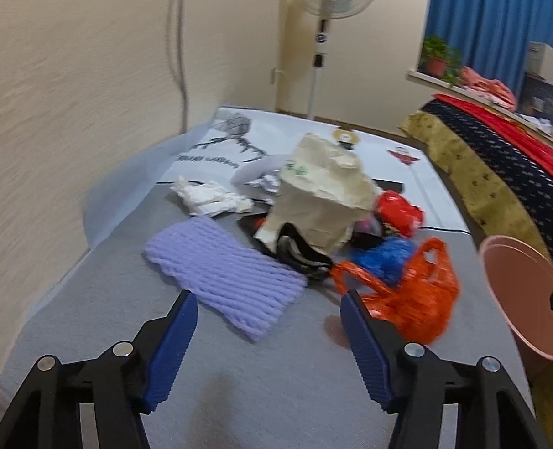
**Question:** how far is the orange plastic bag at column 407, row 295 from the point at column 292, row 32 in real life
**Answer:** Roughly 61.3 inches in a straight line.

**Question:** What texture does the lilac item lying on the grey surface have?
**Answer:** It has a ribbed, net-like texture.

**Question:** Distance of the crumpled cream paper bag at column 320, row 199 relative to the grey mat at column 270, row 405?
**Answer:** Close to 7.3 inches.

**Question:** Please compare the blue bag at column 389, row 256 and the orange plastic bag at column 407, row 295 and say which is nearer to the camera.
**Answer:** It looks like the orange plastic bag is nearer.

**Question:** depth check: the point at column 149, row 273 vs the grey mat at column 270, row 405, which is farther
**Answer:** The point at column 149, row 273 is the more distant one.

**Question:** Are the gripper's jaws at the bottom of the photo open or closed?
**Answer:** The jaws at the bottom of the photo are open.

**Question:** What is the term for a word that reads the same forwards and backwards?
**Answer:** A palindrome.

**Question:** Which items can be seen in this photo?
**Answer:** Crumpled bags, a lilac net sleeve, a basin, a plant and curtains.

